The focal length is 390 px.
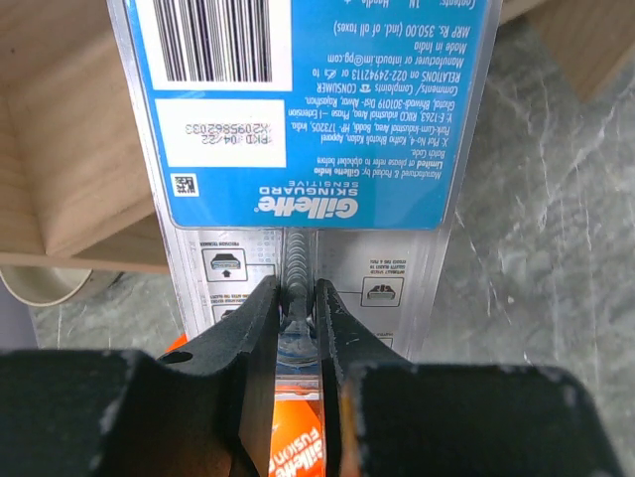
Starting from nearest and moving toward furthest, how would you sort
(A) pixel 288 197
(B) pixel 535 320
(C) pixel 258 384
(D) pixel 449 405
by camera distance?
(D) pixel 449 405 → (C) pixel 258 384 → (A) pixel 288 197 → (B) pixel 535 320

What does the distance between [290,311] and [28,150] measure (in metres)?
0.193

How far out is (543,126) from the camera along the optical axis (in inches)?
13.83

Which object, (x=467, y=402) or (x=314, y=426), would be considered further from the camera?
(x=314, y=426)

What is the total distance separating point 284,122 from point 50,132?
0.618ft

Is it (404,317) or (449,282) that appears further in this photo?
(449,282)

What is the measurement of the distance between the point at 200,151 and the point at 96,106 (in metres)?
0.149

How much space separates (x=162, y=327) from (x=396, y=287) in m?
0.355

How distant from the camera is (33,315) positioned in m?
0.484

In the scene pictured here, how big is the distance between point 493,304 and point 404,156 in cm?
28.7

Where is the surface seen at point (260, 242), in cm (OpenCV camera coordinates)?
(-2.0, 0.1, 14.0)

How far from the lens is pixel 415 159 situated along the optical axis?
0.346ft

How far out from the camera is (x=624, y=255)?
0.323 m

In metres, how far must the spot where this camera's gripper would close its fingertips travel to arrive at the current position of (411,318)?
0.048

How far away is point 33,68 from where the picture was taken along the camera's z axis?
228 mm

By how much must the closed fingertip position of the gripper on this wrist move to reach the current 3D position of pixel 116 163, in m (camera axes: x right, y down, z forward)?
(-0.100, -0.059, 0.055)

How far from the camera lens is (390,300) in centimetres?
15.4

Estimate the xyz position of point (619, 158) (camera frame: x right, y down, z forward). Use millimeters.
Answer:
(263, -71, 332)

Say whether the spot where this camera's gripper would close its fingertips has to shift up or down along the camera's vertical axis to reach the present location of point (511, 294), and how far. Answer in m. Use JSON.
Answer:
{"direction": "down", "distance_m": 0.030}

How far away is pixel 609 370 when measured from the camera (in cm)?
31.7

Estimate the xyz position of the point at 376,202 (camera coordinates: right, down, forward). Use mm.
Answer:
(17, -11, 112)

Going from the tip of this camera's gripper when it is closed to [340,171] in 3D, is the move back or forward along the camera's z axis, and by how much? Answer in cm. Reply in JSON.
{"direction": "back", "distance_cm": 4.2}

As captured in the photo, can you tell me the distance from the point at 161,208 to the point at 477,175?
31.8 cm

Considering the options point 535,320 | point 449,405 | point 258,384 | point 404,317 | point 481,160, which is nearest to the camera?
point 449,405

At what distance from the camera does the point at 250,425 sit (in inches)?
2.88

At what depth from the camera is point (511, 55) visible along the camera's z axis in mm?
366

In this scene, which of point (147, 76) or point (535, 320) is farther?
point (535, 320)
